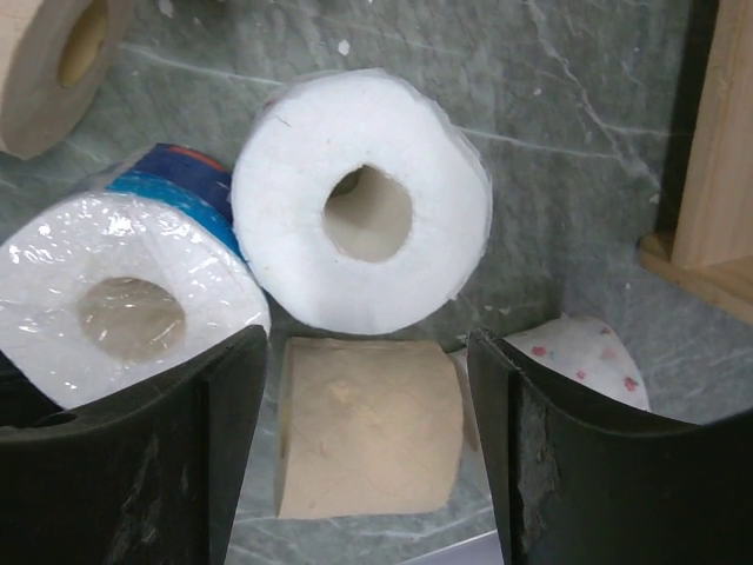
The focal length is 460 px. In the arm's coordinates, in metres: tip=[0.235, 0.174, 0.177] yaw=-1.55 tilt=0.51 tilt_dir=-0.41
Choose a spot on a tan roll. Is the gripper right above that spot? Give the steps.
Tan roll: at (365, 441)
Going straight down, the gripper lands at: (349, 266)
Error right in the picture ≈ 0.010 m
Error up in the picture ≈ -0.117 m
Picture right, in the arm's axes = (cos(yaw), sin(yaw)) = (cos(-1.55), sin(-1.55)) = (0.021, -1.000)
Picture up, in the arm's axes = (-sin(yaw), cos(yaw)) = (1.000, 0.021)
Move = error right × picture right + error up × picture up = 0.010 × (0.021, -1.000) + (-0.117) × (1.000, 0.021) = (-0.117, -0.012) m
New position = tip + move = (0.235, 0.174) + (-0.117, -0.012) = (0.118, 0.162) m
Length of the move = √((-0.117)² + (-0.012)²) = 0.118 m
Lined up (within 0.02 m)? 0.118 ≥ 0.02, so no
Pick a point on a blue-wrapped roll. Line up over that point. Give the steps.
Blue-wrapped roll: at (118, 294)
Going straight down, the gripper lands at: (349, 266)
Error right in the picture ≈ -0.094 m
Error up in the picture ≈ -0.006 m
Picture right, in the arm's axes = (cos(yaw), sin(yaw)) = (cos(-1.55), sin(-1.55)) = (0.021, -1.000)
Picture up, in the arm's axes = (-sin(yaw), cos(yaw)) = (1.000, 0.021)
Move = error right × picture right + error up × picture up = -0.094 × (0.021, -1.000) + (-0.006) × (1.000, 0.021) = (-0.008, 0.094) m
New position = tip + move = (0.235, 0.174) + (-0.008, 0.094) = (0.227, 0.268) m
Length of the move = √((-0.008)² + 0.094²) = 0.094 m
Lined up before moving (within 0.02 m)? 0.094 ≥ 0.02, so no
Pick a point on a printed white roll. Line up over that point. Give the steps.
Printed white roll: at (582, 359)
Going straight down, the gripper lands at: (349, 266)
Error right in the picture ≈ 0.166 m
Error up in the picture ≈ -0.102 m
Picture right, in the arm's axes = (cos(yaw), sin(yaw)) = (cos(-1.55), sin(-1.55)) = (0.021, -1.000)
Picture up, in the arm's axes = (-sin(yaw), cos(yaw)) = (1.000, 0.021)
Move = error right × picture right + error up × picture up = 0.166 × (0.021, -1.000) + (-0.102) × (1.000, 0.021) = (-0.099, -0.168) m
New position = tip + move = (0.235, 0.174) + (-0.099, -0.168) = (0.136, 0.006) m
Length of the move = √((-0.099)² + (-0.168)²) = 0.195 m
Lined up before moving (within 0.02 m)? 0.195 ≥ 0.02, so no
